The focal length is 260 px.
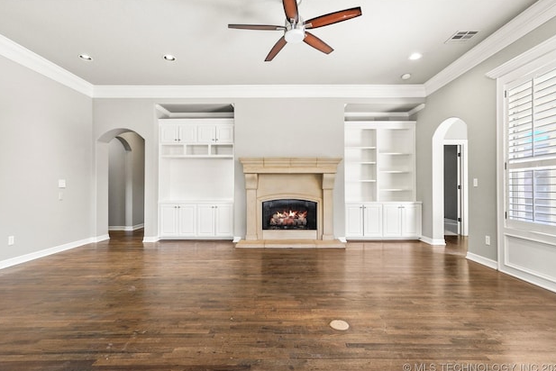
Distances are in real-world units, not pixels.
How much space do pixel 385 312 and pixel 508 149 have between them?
2.61m

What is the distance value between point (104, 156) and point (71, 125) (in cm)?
87

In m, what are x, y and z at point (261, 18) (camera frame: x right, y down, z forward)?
(-0.18, -1.89, 2.94)

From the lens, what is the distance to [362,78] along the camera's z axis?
456 cm

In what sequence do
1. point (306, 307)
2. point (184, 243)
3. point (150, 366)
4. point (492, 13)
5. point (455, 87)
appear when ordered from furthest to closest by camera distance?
point (184, 243) > point (455, 87) > point (492, 13) > point (306, 307) > point (150, 366)

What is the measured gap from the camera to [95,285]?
9.07 ft

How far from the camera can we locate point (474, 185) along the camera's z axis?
3681mm

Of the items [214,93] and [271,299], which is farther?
[214,93]

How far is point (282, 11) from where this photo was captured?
110 inches

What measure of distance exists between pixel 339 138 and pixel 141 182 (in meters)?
5.39

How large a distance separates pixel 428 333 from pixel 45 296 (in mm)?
3347

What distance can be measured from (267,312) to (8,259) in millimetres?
3738

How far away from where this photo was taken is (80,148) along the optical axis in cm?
473

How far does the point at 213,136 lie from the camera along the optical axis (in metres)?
5.22

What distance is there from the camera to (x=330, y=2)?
2.65 m

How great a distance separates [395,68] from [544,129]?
85.3 inches

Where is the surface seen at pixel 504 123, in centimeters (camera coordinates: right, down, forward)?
(279, -76, 318)

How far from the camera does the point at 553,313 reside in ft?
6.89

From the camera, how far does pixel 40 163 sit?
3.91 metres

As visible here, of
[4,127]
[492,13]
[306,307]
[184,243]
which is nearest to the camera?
[306,307]

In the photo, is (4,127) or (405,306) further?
(4,127)

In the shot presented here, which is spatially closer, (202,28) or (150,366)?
(150,366)

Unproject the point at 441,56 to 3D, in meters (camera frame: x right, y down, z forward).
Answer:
(2.37, -1.88, 3.75)
